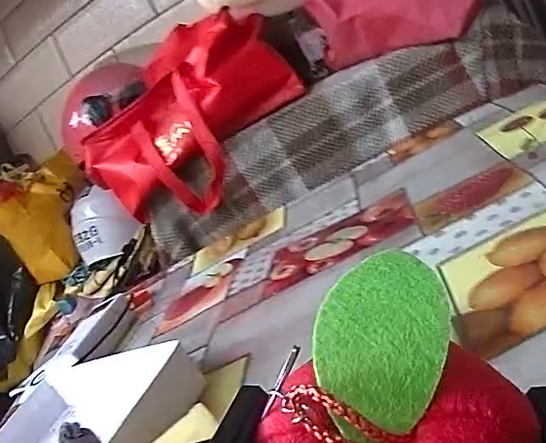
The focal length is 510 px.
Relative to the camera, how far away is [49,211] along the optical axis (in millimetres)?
1055

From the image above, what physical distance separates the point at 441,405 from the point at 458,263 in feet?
0.88

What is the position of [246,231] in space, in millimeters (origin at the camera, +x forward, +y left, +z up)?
(727, 38, -14)

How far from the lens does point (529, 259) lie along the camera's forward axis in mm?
284

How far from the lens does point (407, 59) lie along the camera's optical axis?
2.345ft

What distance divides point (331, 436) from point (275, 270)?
438 millimetres

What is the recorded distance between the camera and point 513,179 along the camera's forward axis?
38.9cm

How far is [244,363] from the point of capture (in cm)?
37.9

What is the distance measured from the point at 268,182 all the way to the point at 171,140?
0.17 m

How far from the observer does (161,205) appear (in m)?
0.89

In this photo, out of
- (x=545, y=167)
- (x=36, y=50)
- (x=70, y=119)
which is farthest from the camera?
(x=36, y=50)

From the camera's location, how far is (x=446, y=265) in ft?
1.11

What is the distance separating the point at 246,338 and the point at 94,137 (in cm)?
63.3

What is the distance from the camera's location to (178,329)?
530mm

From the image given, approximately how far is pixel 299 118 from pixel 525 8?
16.43 inches

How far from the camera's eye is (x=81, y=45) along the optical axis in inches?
45.67

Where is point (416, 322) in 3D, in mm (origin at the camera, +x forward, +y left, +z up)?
(92, -27, -19)

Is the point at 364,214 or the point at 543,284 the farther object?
the point at 364,214

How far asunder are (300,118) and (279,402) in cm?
73.4

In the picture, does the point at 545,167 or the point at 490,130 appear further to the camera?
the point at 490,130

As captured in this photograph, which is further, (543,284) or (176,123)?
(176,123)

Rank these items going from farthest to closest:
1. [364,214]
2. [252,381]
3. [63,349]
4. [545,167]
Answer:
[63,349] > [364,214] > [545,167] > [252,381]

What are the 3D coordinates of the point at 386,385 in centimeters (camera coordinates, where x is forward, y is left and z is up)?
(8.6, -2.0, -2.9)
